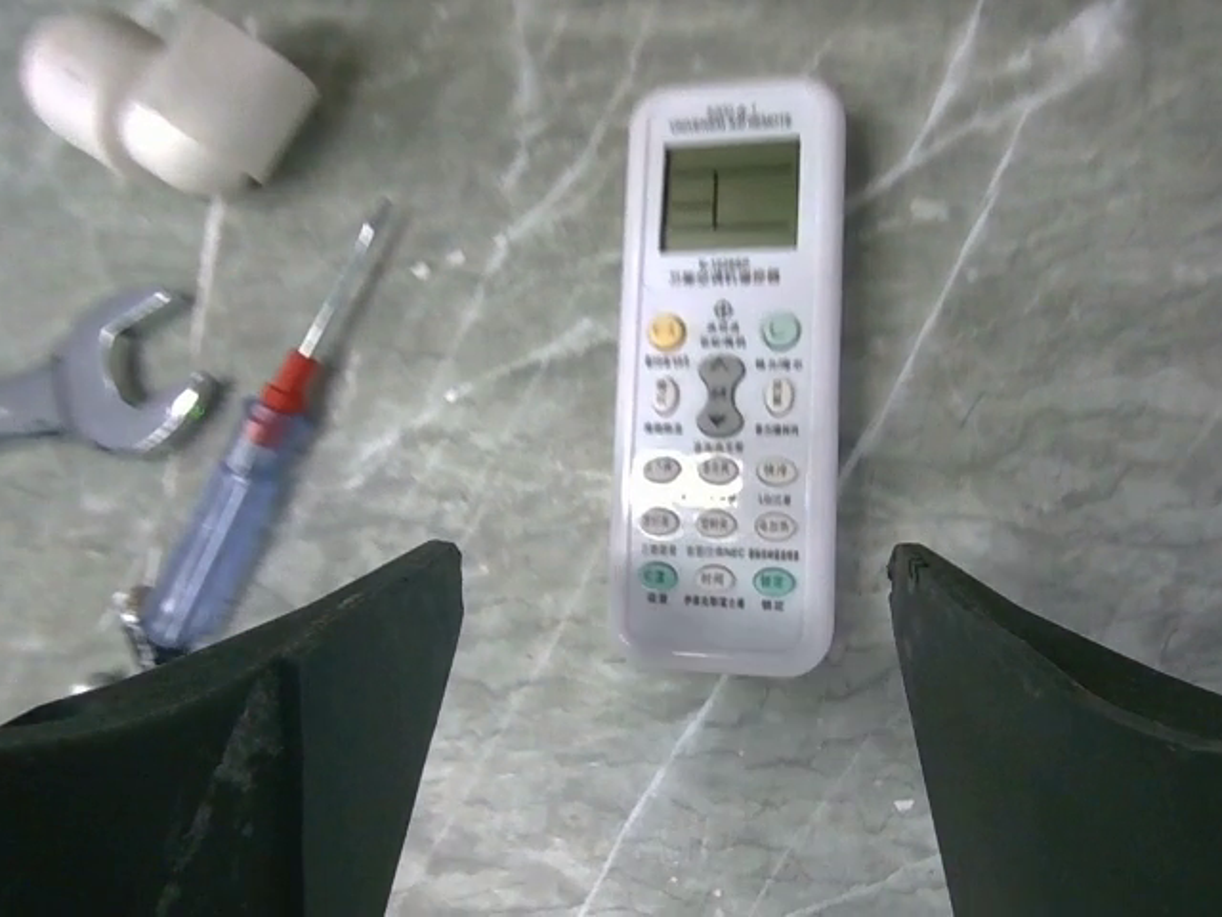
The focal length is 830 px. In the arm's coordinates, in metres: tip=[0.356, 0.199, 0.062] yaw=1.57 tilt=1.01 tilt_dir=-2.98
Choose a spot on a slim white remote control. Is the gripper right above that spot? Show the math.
Slim white remote control: pixel (724, 520)
Spot straight below the gripper: (709, 558)
Error right in the picture ≈ 0.003 m
Error up in the picture ≈ 0.008 m
Picture right, in the arm's axes = (cos(yaw), sin(yaw)) = (cos(1.57), sin(1.57)) = (0.001, 1.000)
Picture up, in the arm's axes = (-sin(yaw), cos(yaw)) = (-1.000, 0.001)
Move = error right * picture right + error up * picture up = 0.003 * (0.001, 1.000) + 0.008 * (-1.000, 0.001) = (-0.008, 0.003) m
Goal = tip + move = (0.356, 0.199) + (-0.008, 0.003) = (0.348, 0.202) m
Length of the move = sqrt((-0.008)^2 + 0.003^2) = 0.009 m
Lined up (within 0.02 m)? 0.009 < 0.02, so yes
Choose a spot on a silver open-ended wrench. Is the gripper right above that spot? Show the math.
Silver open-ended wrench: pixel (77, 396)
Spot straight below the gripper: (709, 558)
Error right in the picture ≈ -0.186 m
Error up in the picture ≈ 0.044 m
Picture right, in the arm's axes = (cos(yaw), sin(yaw)) = (cos(1.57), sin(1.57)) = (0.001, 1.000)
Picture up, in the arm's axes = (-sin(yaw), cos(yaw)) = (-1.000, 0.001)
Move = error right * picture right + error up * picture up = -0.186 * (0.001, 1.000) + 0.044 * (-1.000, 0.001) = (-0.044, -0.186) m
Goal = tip + move = (0.356, 0.199) + (-0.044, -0.186) = (0.312, 0.013) m
Length of the move = sqrt((-0.044)^2 + (-0.186)^2) = 0.191 m
Lined up (within 0.02 m)? 0.191 >= 0.02, so no
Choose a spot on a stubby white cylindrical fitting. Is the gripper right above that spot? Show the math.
Stubby white cylindrical fitting: pixel (218, 106)
Spot straight below the gripper: (709, 558)
Error right in the picture ≈ -0.124 m
Error up in the picture ≈ 0.112 m
Picture right, in the arm's axes = (cos(yaw), sin(yaw)) = (cos(1.57), sin(1.57)) = (0.001, 1.000)
Picture up, in the arm's axes = (-sin(yaw), cos(yaw)) = (-1.000, 0.001)
Move = error right * picture right + error up * picture up = -0.124 * (0.001, 1.000) + 0.112 * (-1.000, 0.001) = (-0.112, -0.124) m
Goal = tip + move = (0.356, 0.199) + (-0.112, -0.124) = (0.244, 0.075) m
Length of the move = sqrt((-0.112)^2 + (-0.124)^2) = 0.167 m
Lined up (within 0.02 m)? 0.167 >= 0.02, so no
